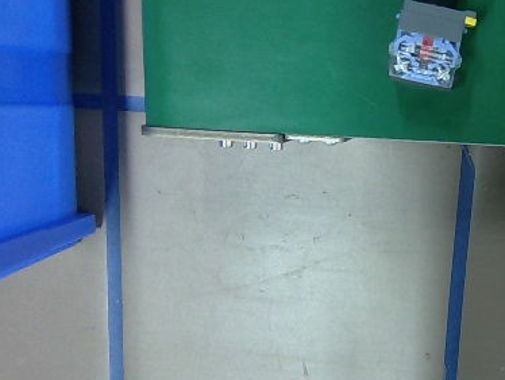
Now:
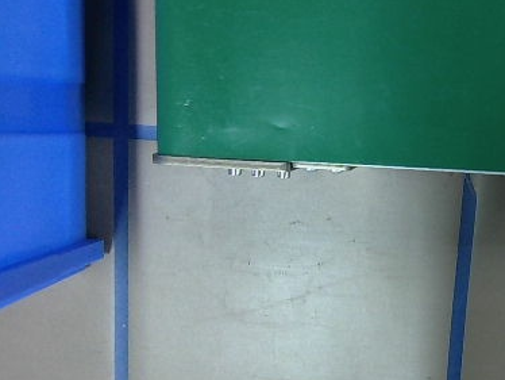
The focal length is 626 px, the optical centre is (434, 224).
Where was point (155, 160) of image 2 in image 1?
[144, 132]
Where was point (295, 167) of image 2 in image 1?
[287, 138]
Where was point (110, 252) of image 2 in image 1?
[101, 226]
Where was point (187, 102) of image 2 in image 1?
[175, 72]
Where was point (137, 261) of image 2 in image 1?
[129, 236]
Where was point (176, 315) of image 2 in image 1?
[170, 291]
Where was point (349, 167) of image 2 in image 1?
[343, 138]
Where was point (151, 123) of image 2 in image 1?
[140, 94]
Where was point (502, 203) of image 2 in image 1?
[502, 176]
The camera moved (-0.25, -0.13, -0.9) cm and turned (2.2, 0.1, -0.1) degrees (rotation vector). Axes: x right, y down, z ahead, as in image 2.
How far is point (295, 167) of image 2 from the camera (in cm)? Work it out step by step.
Match in image 1: (287, 138)
Lens distortion: small
Without the rotation = (287, 138) rotated by (-2.2, -0.1, 0.1) degrees = (287, 162)
Shift in x = 287 − 295 = -8 px, too small to triangulate
Estimated depth ≈ 36.3 cm
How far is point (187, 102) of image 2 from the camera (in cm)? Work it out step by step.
Match in image 1: (175, 72)
Lens distortion: small
Without the rotation = (175, 72) rotated by (-2.2, -0.1, 0.1) degrees = (176, 97)
Shift in x = 176 − 187 = -11 px
Pixels from centre = 176 − 434 = -258 px
Depth = (focal length × move right − pixels from centre × move ahead) / shift = (626 × (-0.25) − (-258) × (-0.9)) / (-11) = (-156.5 − 232.2) / (-11) = -388.7 / (-11) = 35.3 cm
